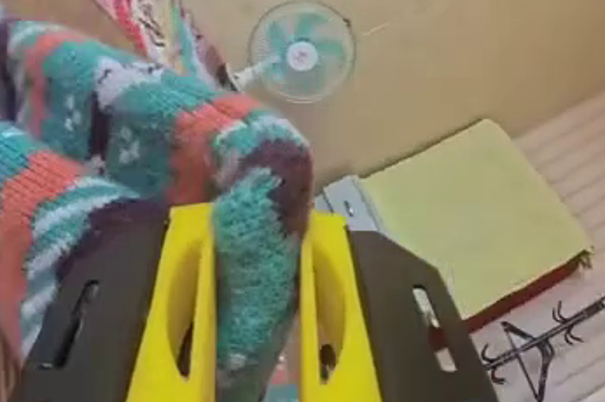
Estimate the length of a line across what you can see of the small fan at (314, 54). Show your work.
Physical size ≈ 43.1 cm
Edge pixels: (252, 38), (351, 64)
Size in pixels = sqrt((351 - 252)^2 + (64 - 38)^2) = 102 px
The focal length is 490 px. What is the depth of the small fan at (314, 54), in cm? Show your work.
Distance = focal length * physical size / size in pixels = 490 * 43.1 / 102 = 207.0 cm
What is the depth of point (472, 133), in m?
3.076
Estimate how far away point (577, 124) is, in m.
3.214
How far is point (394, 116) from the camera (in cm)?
286.3
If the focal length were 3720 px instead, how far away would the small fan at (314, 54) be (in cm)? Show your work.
Distance = focal length * physical size / size in pixels = 3720 * 43.1 / 102 = 1571.9 cm
